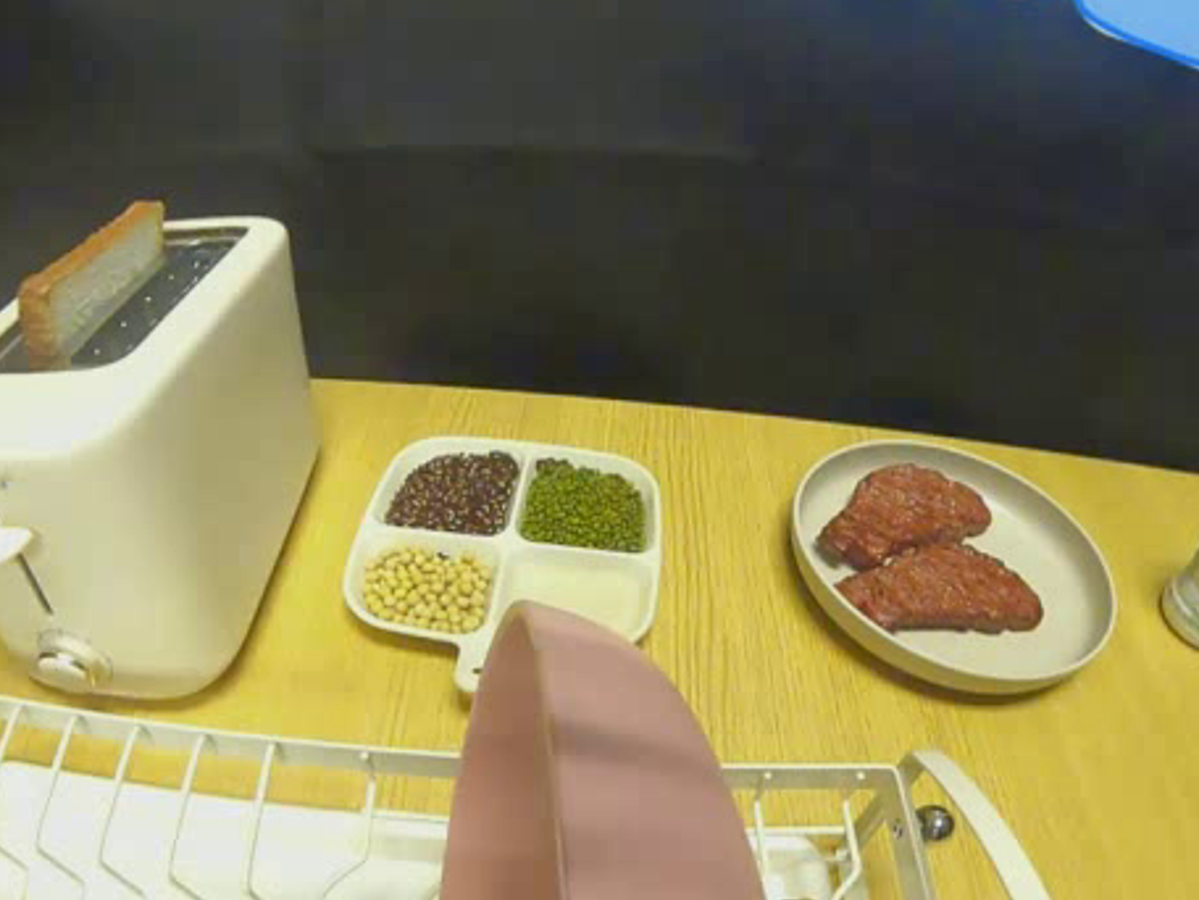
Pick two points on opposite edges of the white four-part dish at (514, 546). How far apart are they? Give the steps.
True span ≈ 16.0 cm
Edge pixels: (348, 553), (657, 583)
Apparent span = √((657 - 348)² + (583 - 553)²) = 310 px
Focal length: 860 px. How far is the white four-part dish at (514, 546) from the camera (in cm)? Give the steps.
Distance from the camera = focal length · true span / apparent span = 860 · 16.0 / 310 = 44.4 cm
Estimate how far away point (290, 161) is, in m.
0.443
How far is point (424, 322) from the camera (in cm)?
55.5
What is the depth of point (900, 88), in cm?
47.5
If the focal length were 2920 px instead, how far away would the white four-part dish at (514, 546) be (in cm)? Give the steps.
Distance from the camera = focal length · true span / apparent span = 2920 · 16.0 / 310 = 150.7 cm
